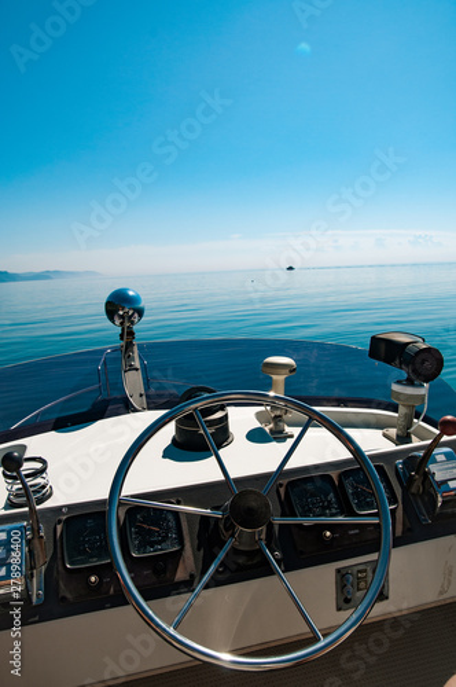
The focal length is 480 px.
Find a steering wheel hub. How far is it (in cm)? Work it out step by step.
Location: (250, 510)
Endpoints: (231, 499), (268, 521)
Span in pixels = sqrt((268 - 231)^2 + (521 - 499)^2) = 43 px
True span ≈ 5.9 cm
Depth = focal length * true span / span in pixels = 480 * 5.9 / 43 = 65.9 cm
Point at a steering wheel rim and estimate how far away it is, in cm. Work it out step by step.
Location: (171, 628)
Endpoints: (176, 408), (319, 656)
Span in pixels = sqrt((319 - 176)^2 + (656 - 408)^2) = 286 px
True span ≈ 36.8 cm
Depth = focal length * true span / span in pixels = 480 * 36.8 / 286 = 61.8 cm
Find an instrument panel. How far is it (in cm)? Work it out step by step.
Location: (139, 547)
Endpoints: (58, 561), (190, 543)
Span in pixels = sqrt((190 - 58)^2 + (561 - 543)^2) = 133 px
True span ≈ 23.4 cm
Depth = focal length * true span / span in pixels = 480 * 23.4 / 133 = 84.5 cm
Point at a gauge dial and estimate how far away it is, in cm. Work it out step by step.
Location: (153, 531)
Endpoints: (127, 525), (181, 537)
Span in pixels = sqrt((181 - 127)^2 + (537 - 525)^2) = 55 px
True span ≈ 10.2 cm
Depth = focal length * true span / span in pixels = 480 * 10.2 / 55 = 89.0 cm
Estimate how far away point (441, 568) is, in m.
1.013
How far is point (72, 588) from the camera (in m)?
0.811
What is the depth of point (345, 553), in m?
0.930
